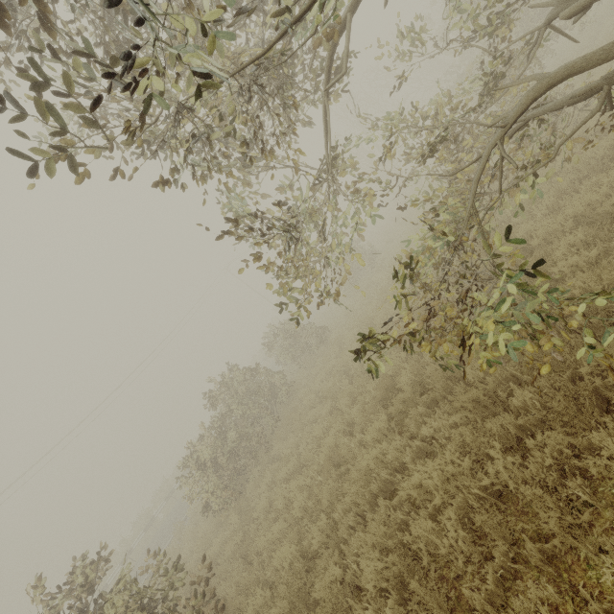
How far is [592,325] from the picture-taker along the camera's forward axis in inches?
157

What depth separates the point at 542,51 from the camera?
12125 millimetres

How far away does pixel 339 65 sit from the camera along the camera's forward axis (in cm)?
487

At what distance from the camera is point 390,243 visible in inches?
719

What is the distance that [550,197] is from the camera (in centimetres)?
640

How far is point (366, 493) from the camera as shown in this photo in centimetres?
525

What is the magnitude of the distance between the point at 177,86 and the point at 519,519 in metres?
4.99

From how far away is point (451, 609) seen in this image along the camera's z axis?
11.2 feet

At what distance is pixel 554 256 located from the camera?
5.00 meters

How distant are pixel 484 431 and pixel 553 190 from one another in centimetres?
544

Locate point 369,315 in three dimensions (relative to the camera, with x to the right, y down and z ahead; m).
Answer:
(2.57, 0.33, 12.54)

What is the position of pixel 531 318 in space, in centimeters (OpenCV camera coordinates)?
(148, 7, 201)

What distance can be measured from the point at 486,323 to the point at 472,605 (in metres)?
3.04

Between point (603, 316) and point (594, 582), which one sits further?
point (603, 316)

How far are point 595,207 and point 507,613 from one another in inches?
239

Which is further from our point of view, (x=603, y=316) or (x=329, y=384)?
(x=329, y=384)

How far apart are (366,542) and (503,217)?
8.14 metres

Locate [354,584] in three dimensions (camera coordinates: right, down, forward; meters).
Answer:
(0.73, 4.29, 4.74)

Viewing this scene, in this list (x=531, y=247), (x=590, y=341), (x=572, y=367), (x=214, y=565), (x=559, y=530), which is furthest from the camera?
(x=214, y=565)

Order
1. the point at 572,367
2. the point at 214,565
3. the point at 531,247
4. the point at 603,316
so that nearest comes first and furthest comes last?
the point at 572,367 → the point at 603,316 → the point at 531,247 → the point at 214,565

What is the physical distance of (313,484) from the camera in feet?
24.1
